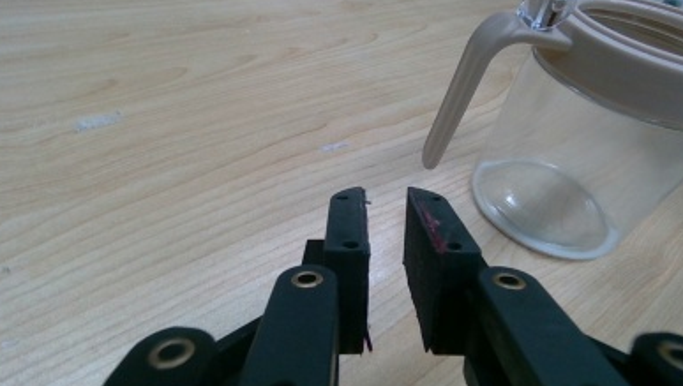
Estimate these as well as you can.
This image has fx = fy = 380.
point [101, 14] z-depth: 0.29m
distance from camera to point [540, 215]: 0.17m
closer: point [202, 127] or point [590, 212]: point [590, 212]
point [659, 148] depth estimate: 0.13m
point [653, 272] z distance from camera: 0.18m
